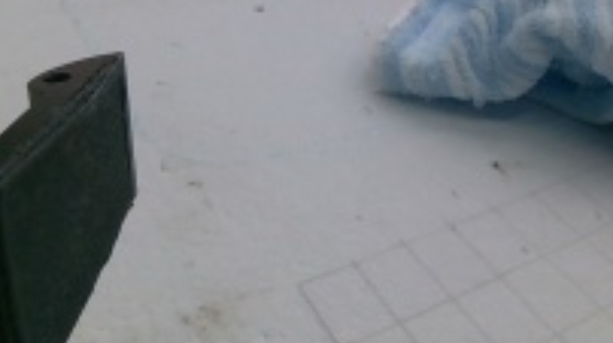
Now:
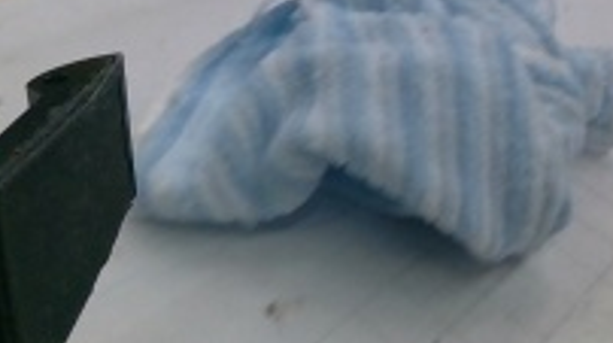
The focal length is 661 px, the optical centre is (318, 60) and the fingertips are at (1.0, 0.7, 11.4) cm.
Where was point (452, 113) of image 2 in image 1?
out of view
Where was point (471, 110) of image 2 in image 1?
out of view
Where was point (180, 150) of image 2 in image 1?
[421, 43]
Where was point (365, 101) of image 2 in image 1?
[595, 2]
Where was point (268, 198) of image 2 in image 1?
[498, 82]
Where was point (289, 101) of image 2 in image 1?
[523, 8]
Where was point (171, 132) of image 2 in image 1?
[414, 31]
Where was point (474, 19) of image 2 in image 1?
out of view
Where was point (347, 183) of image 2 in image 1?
[561, 87]
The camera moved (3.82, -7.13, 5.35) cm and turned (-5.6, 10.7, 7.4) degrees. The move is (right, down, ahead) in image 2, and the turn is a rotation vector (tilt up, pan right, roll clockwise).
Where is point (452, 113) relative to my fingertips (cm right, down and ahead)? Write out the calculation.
Same point in image 1: out of view, so can't triangulate
Depth by eye ≈ 21.5 cm
Right of the camera = (x - centre x) × depth / focal length = (452 - 318) × 21.5 / 661 = 4.4 cm
Down from the camera = (y - centre y) × depth / focal length = (113 - 60) × 21.5 / 661 = 1.7 cm
Offset = (right, down, depth) - fingertips = (4.4, 1.7, 21.5) - (1.0, 0.7, 11.4) = (3.4, 1.0, 10.1) cm
If I closed now, would that point be between the fingertips? no
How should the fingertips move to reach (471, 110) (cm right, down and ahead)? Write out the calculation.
Same point in image 1: out of view, so can't triangulate
Depth by eye ≈ 21.5 cm
Right of the camera = (x - centre x) × depth / focal length = (471 - 318) × 21.5 / 661 = 5.0 cm
Down from the camera = (y - centre y) × depth / focal length = (110 - 60) × 21.5 / 661 = 1.6 cm
Offset = (right, down, depth) - fingertips = (5.0, 1.6, 21.5) - (1.0, 0.7, 11.4) = (4.0, 0.9, 10.1) cm
If I closed now, would that point be between the fingertips? no
